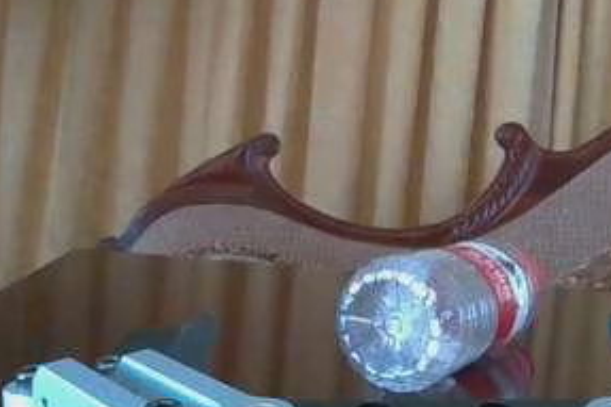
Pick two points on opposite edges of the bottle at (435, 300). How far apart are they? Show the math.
Physical span ≈ 5.9 cm
Opposite edges: (413, 255), (468, 363)
Apparent span = sqrt((468 - 413)^2 + (363 - 255)^2) = 121 px
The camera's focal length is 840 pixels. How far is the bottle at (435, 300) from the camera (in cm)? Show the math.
Distance from the camera = focal length * physical span / apparent span = 840 * 5.9 / 121 = 41.0 cm
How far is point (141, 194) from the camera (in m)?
2.35
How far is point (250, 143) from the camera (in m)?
1.85
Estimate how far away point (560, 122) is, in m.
2.48
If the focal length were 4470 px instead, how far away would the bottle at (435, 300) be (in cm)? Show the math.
Distance from the camera = focal length * physical span / apparent span = 4470 * 5.9 / 121 = 218.0 cm
